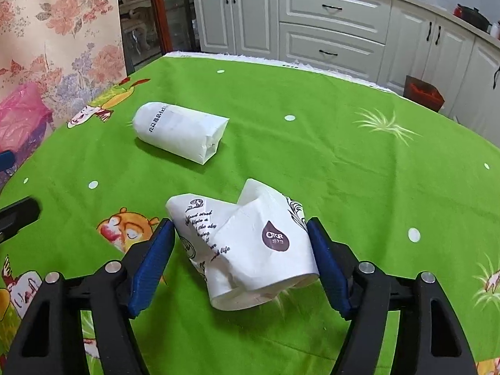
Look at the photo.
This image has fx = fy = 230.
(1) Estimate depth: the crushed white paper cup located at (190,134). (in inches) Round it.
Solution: 7 inches
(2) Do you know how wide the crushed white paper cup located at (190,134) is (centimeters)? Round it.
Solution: 4 centimeters
